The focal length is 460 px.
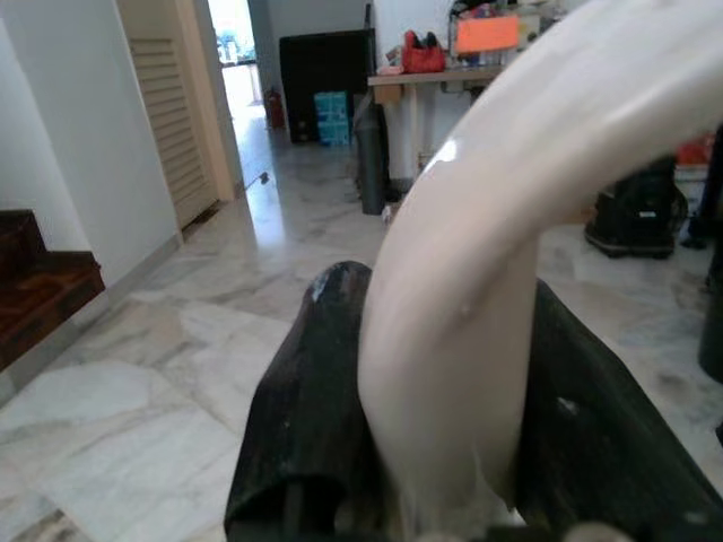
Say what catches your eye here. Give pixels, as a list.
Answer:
- dustpan handle (475, 282)

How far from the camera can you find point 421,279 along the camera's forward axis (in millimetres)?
62

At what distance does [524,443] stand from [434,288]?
0.98 inches

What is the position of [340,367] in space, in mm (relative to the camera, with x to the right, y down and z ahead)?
(-3, 14, 62)

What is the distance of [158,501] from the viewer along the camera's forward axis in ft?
3.192

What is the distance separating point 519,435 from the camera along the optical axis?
62 mm

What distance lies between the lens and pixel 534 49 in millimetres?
63

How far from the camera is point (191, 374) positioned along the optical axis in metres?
1.329

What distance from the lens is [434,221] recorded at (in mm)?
63

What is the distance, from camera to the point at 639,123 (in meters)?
0.053

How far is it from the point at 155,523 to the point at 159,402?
365mm

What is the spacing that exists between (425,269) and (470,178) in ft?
0.044

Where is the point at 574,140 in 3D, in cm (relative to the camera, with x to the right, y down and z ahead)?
(2.5, -1.5, 5.4)

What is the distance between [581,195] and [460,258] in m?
0.017

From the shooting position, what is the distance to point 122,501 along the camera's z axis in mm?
981
